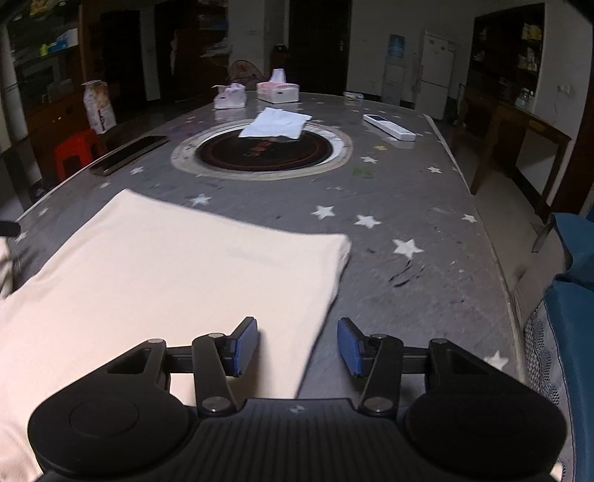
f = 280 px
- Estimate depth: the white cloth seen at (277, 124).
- 52.8 cm
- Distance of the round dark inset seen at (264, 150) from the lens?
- 43.5 cm
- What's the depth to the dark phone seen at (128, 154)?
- 41.8 cm
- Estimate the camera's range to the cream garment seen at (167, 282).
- 20.5 cm
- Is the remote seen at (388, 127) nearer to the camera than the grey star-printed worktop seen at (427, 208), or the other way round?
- the grey star-printed worktop
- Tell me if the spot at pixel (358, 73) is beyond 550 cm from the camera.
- no
